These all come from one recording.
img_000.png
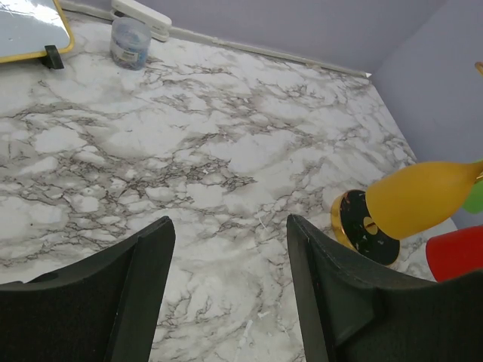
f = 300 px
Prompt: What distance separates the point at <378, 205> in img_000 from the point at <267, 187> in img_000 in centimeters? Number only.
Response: 19.0

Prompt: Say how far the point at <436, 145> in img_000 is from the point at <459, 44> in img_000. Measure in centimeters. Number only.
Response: 25.7

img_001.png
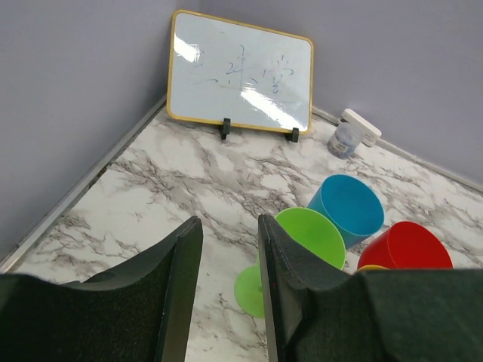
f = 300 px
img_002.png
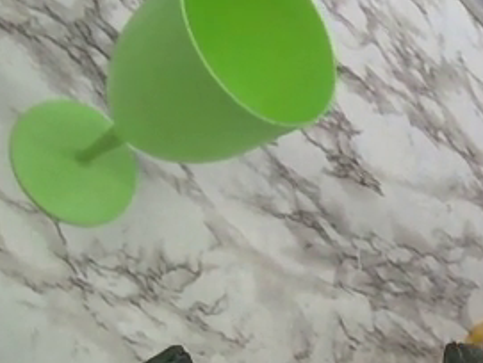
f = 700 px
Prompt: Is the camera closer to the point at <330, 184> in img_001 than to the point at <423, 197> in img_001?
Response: yes

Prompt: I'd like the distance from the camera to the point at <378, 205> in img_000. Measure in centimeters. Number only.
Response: 36.9

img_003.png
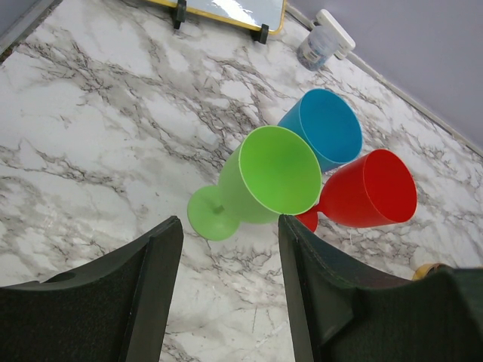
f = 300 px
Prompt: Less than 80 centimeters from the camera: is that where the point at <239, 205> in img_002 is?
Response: yes

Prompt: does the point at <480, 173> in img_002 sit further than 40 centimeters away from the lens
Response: yes

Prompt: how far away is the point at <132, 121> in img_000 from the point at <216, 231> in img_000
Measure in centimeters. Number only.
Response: 21.0

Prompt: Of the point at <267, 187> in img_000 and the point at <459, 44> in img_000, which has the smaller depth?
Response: point at <267, 187> in img_000

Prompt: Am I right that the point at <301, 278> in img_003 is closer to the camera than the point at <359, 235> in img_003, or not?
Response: yes

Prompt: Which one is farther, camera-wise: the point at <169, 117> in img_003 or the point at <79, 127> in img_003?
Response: point at <169, 117> in img_003

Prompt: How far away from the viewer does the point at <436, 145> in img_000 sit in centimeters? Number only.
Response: 79.8

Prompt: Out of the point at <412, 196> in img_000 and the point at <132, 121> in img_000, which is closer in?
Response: point at <412, 196> in img_000

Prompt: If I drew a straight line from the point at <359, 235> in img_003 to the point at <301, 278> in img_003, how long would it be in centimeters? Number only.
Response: 44.6

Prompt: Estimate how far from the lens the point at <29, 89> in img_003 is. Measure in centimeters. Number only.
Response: 33.9

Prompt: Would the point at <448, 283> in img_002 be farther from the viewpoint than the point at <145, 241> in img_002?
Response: yes

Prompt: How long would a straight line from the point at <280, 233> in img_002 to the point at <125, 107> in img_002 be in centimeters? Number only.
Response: 21.3

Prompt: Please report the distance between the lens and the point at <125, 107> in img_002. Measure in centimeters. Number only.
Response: 32.0

